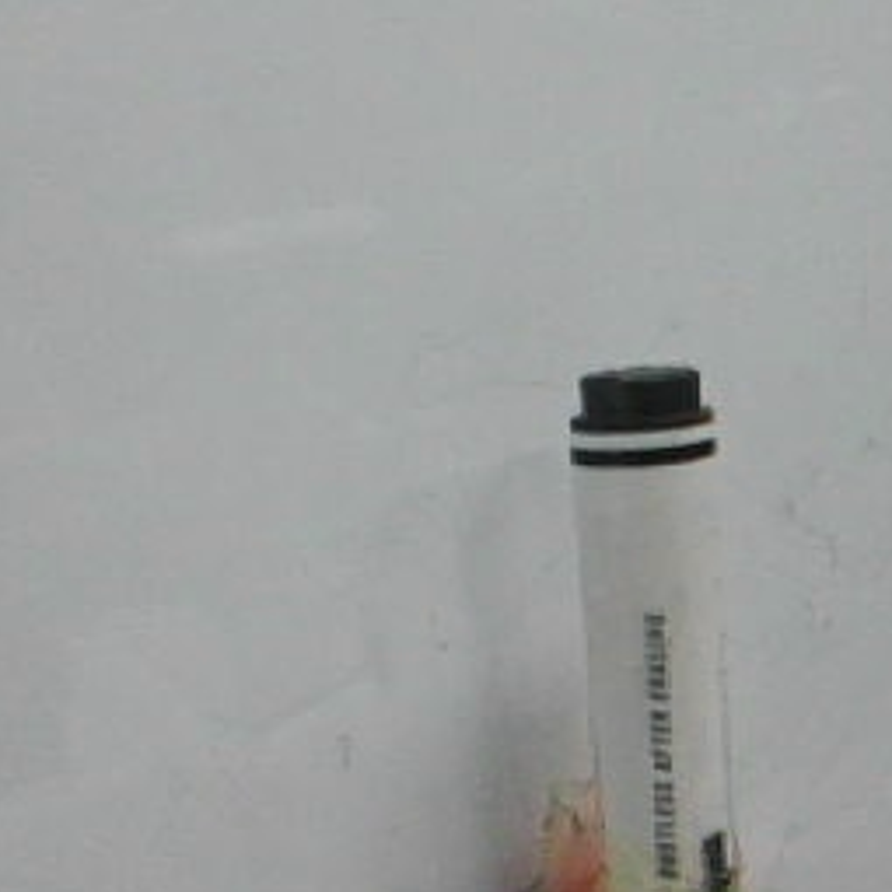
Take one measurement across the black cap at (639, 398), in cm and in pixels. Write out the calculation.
Actual span ≈ 1.2 cm
Endpoints: (584, 404), (702, 393)
Span in the image = √((702 - 584)² + (404 - 393)²) = 119 px
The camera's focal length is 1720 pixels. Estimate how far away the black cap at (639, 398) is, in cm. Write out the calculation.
Distance from the camera = focal length · actual span / span in the image = 1720 · 1.2 / 119 = 17.3 cm
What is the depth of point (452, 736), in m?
0.20
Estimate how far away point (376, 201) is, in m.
0.18
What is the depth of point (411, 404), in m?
0.19
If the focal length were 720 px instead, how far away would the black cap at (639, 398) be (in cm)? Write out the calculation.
Distance from the camera = focal length · actual span / span in the image = 720 · 1.2 / 119 = 7.3 cm
